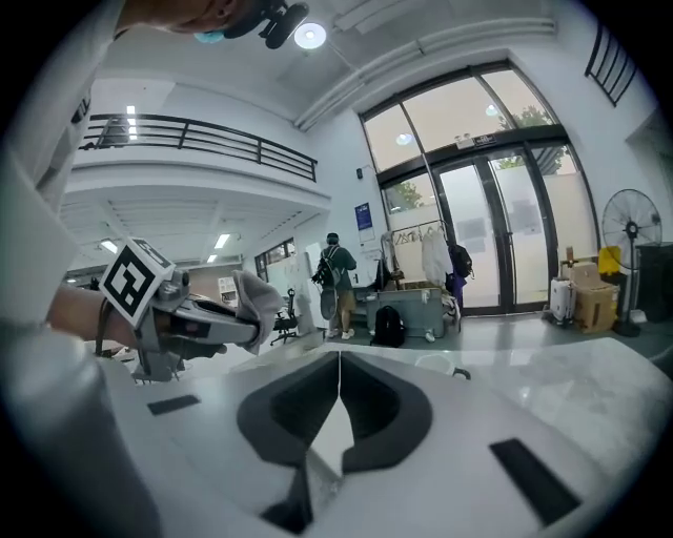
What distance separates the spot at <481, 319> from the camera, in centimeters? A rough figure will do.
186 centimeters
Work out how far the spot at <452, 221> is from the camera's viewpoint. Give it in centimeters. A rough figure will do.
208 centimeters
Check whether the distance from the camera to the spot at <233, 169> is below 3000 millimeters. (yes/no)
yes
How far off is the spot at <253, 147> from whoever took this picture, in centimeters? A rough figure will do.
215 centimeters
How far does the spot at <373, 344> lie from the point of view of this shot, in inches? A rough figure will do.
80 inches
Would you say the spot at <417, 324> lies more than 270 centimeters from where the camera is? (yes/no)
no
